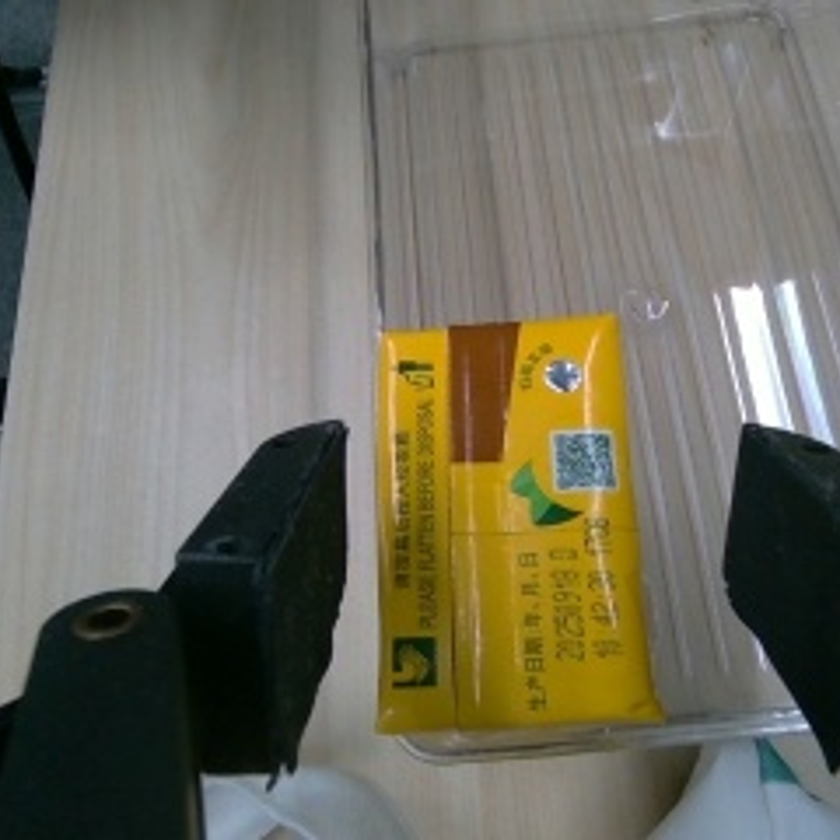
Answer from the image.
The width across the yellow carton works out to 38mm.
The true length of the yellow carton, not its pixel size, is 61mm.
